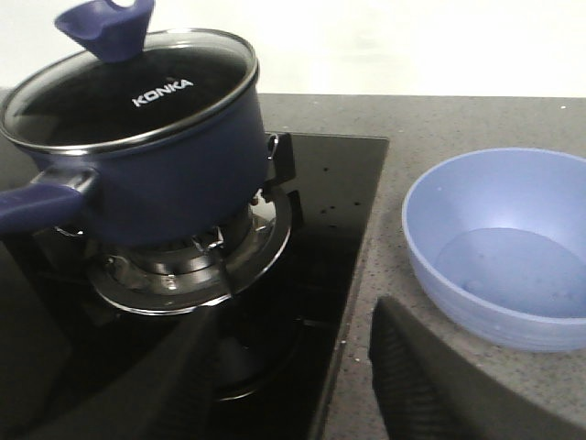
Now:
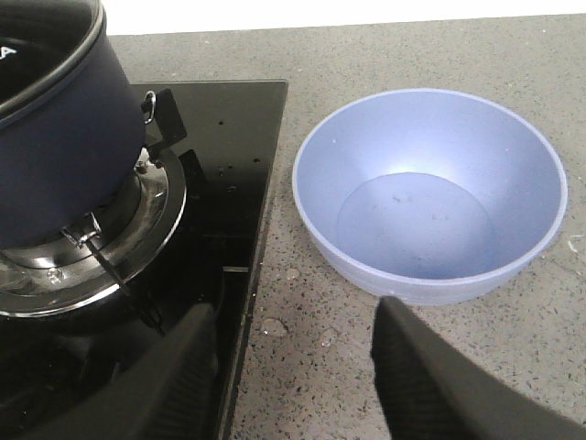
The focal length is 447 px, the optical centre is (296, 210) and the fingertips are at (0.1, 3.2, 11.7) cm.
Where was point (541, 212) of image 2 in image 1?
out of view
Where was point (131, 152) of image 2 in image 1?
[256, 180]
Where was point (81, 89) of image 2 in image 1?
[230, 123]
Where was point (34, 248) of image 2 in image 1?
[160, 254]
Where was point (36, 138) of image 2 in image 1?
[193, 155]
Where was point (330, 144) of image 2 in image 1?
[436, 191]
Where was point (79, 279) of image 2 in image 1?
[191, 287]
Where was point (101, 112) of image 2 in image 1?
[243, 142]
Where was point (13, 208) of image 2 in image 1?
[162, 210]
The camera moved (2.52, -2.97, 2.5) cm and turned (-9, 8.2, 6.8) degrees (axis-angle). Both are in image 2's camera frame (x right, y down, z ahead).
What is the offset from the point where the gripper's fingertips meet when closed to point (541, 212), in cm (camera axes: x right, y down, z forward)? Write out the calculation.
Same point in image 1: out of view, so can't triangulate
Estimated depth ~ 24.2 cm
Right of the camera ~ 13.1 cm
Down from the camera ~ 0.1 cm
From the fingertips = (right, down, depth) - fingertips = (13.1, 0.1, 24.2) - (0.1, 3.2, 11.7) = (13.0, -3.1, 12.5) cm
Between the fingers? no
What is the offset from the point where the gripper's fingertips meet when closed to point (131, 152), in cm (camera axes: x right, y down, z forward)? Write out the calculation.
Same point in image 1: (256, 180)
Lens distortion: small
With the camera's turn undone = (256, 180) rotated by (9, -8.2, -6.8) degrees = (181, 116)
Parallax in x = 181 - 131 = 50 px
Pixels from centre = 181 - 296 = -115 px
Depth = (focal length * move right - pixels from centre * move ahead) / parallax = (447 * 2.52 - (-115) * 2.5) / 50 = (1126.44 - (-287.5)) / 50 = 1413.94 / 50 = 28.3 cm
Right of the camera = (x - centre x) * depth / focal length = (131 - 296) * 28.3 / 447 = -10.4 cm
Down from the camera = (y - centre y) * depth / focal length = (152 - 210) * 28.3 / 447 = -3.7 cm
From the fingertips = (right, down, depth) - fingertips = (-10.4, -3.7, 28.3) - (0.1, 3.2, 11.7) = (-10.5, -6.9, 16.6) cm
Between the fingers? no
